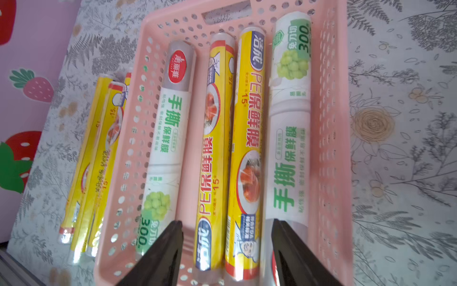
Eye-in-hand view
Along the gripper's pointing direction, the pale-pink basket at (176, 22) lies ahead of the fingertips by 21.7 centimetres.
The arm's lateral step to align the jaws with the pale-pink basket at (176, 22) is 7.3 centimetres left.
Relative to where the jaws point in the wrist view, the pale-pink basket at (176, 22) is 12.7 centimetres up.
